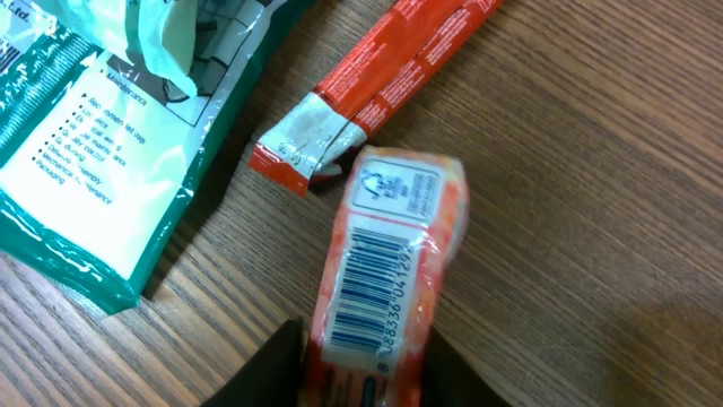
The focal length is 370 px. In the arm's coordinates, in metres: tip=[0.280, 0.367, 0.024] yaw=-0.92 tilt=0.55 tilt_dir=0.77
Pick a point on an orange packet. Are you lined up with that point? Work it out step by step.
Orange packet: at (400, 222)
Where the gripper would land: (356, 337)
Error right in the picture ≈ 0.010 m
Error up in the picture ≈ 0.029 m
Picture right, in the arm's axes = (cos(yaw), sin(yaw)) = (cos(-0.92), sin(-0.92)) = (0.606, -0.796)
Picture up, in the arm's axes = (-sin(yaw), cos(yaw)) = (0.796, 0.606)
Move = error right * picture right + error up * picture up = 0.010 * (0.606, -0.796) + 0.029 * (0.796, 0.606) = (0.029, 0.010) m
New position = tip + move = (0.280, 0.367) + (0.029, 0.010) = (0.309, 0.377) m
Length of the move = sqrt(0.029^2 + 0.010^2) = 0.031 m
Lined up (within 0.02 m)? 0.031 >= 0.02, so no
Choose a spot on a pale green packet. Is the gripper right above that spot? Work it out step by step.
Pale green packet: at (111, 140)
Where the gripper would land: (356, 337)
Error right in the picture ≈ -0.092 m
Error up in the picture ≈ 0.060 m
Picture right, in the arm's axes = (cos(yaw), sin(yaw)) = (cos(-0.92), sin(-0.92)) = (0.606, -0.796)
Picture up, in the arm's axes = (-sin(yaw), cos(yaw)) = (0.796, 0.606)
Move = error right * picture right + error up * picture up = -0.092 * (0.606, -0.796) + 0.060 * (0.796, 0.606) = (-0.008, 0.110) m
New position = tip + move = (0.280, 0.367) + (-0.008, 0.110) = (0.272, 0.477) m
Length of the move = sqrt((-0.008)^2 + 0.110^2) = 0.110 m
Lined up (within 0.02 m)? 0.110 >= 0.02, so no
